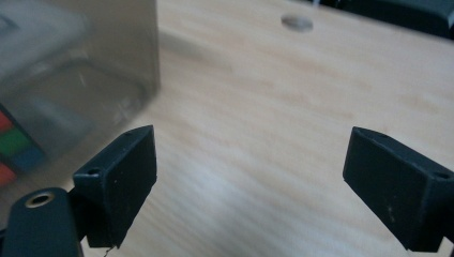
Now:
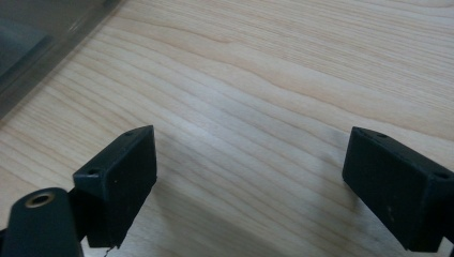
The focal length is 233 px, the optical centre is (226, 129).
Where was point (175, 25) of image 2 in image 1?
[190, 127]
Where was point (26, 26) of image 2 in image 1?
[75, 114]
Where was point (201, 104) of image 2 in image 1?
[208, 196]
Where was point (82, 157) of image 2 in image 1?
hidden
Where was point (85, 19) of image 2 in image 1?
[121, 114]
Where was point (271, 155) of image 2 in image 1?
[256, 242]
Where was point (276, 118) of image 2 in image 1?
[261, 212]
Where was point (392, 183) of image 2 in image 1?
on the gripper
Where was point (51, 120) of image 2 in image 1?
hidden
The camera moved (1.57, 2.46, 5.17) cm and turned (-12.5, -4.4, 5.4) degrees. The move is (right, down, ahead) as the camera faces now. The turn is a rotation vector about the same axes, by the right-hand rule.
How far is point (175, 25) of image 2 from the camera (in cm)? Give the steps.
Same point in image 1: (190, 127)
Lens distortion: small
Corrected for the turn = (190, 127) rotated by (12.5, 4.4, -5.4) degrees = (205, 78)
Disparity in y = 78 − 25 = 53 px
Pixels from centre = 78 − 129 = -51 px
Depth = (focal length × move down − pixels from centre × move ahead) ÷ disparity = (233 × 2.46 − (-51) × 5.17) ÷ 53 = (573.18 − (-263.67)) ÷ 53 = 836.85 ÷ 53 = 15.8 cm
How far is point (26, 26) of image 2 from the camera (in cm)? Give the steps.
Same point in image 1: (75, 114)
Lens distortion: small
Corrected for the turn = (75, 114) rotated by (12.5, 4.4, -5.4) degrees = (92, 77)
Disparity in x = 92 − 26 = 66 px
Pixels from centre = 92 − 226 = -134 px
Depth = (focal length × move right − pixels from centre × move ahead) ÷ disparity = (233 × 1.57 − (-134) × 5.17) ÷ 66 = (365.81 − (-692.78)) ÷ 66 = 1058.59 ÷ 66 = 16.0 cm
